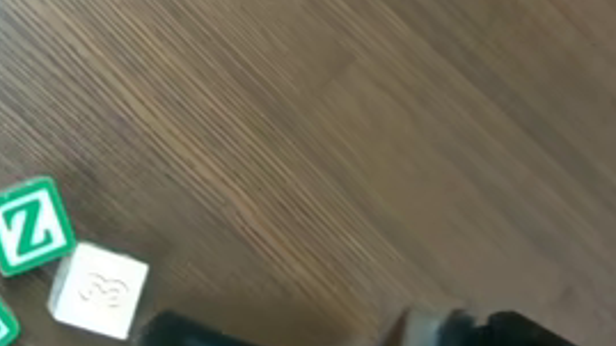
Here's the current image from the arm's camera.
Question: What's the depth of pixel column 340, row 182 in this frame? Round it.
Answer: Estimated at 36 cm.

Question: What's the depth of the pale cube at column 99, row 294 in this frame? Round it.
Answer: Estimated at 28 cm.

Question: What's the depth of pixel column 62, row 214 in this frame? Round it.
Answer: Estimated at 27 cm.

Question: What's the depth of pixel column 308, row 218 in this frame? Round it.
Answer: Estimated at 35 cm.

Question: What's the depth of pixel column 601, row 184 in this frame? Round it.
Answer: Estimated at 43 cm.

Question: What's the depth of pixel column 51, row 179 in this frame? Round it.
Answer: Estimated at 27 cm.

